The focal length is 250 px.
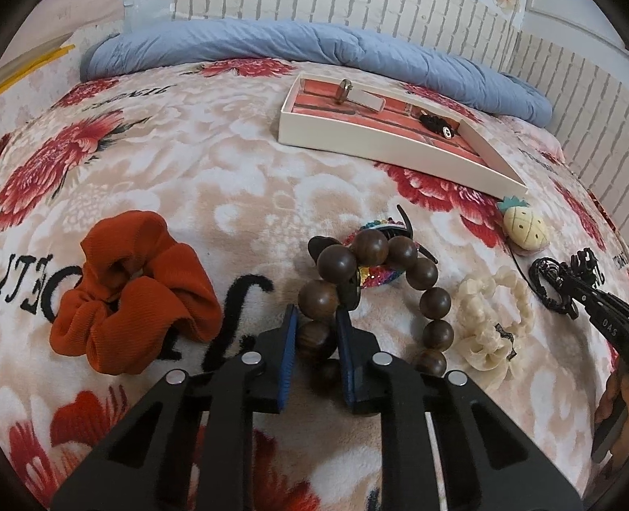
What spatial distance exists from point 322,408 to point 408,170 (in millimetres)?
240

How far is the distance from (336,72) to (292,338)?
677 millimetres

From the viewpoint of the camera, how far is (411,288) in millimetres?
153

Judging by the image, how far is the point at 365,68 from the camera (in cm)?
62.4

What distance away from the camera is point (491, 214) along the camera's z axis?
236 mm

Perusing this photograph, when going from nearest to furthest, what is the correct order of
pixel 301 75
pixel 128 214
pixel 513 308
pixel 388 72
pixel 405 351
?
pixel 128 214
pixel 405 351
pixel 513 308
pixel 301 75
pixel 388 72

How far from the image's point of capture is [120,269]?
0.092 meters

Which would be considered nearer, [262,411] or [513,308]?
[262,411]

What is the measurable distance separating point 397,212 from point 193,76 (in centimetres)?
55.1

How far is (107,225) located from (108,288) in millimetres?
31

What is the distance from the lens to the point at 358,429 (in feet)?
0.311

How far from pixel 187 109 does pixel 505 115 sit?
1.142m

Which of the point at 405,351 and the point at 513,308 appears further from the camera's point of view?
the point at 513,308

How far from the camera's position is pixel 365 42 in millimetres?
576

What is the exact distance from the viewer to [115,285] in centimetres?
9.1

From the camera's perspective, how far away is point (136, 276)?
0.098 meters

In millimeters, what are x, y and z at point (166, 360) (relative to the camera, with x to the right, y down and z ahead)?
(-73, 52, 98)

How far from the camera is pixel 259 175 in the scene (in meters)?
0.192

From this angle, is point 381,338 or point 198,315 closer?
point 198,315

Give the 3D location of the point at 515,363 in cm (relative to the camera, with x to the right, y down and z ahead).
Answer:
(13.0, 7.1, 11.0)

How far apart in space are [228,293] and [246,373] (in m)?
0.068

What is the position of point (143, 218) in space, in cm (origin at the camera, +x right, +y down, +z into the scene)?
(-8.3, -1.8, 9.9)

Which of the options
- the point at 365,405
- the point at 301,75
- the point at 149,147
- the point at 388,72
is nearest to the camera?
the point at 365,405
